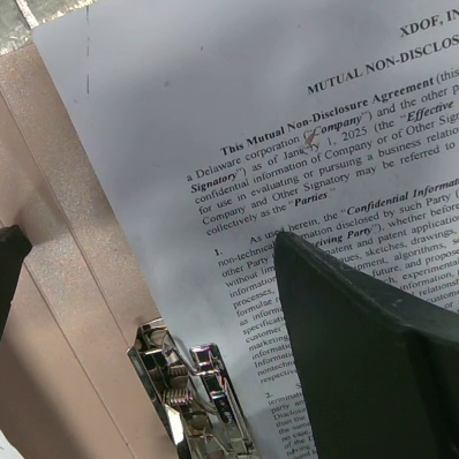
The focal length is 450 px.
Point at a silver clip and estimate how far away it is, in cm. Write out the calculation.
Location: (192, 396)
Edges: (157, 412), (229, 377)
Apparent size = sqrt((229 - 157)^2 + (412 - 377)^2) = 80 px
True size ≈ 3.0 cm
Depth = focal length * true size / apparent size = 450 * 3.0 / 80 = 16.9 cm
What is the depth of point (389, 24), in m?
0.124
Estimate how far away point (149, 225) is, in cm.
14.9
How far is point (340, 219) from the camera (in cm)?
14.8
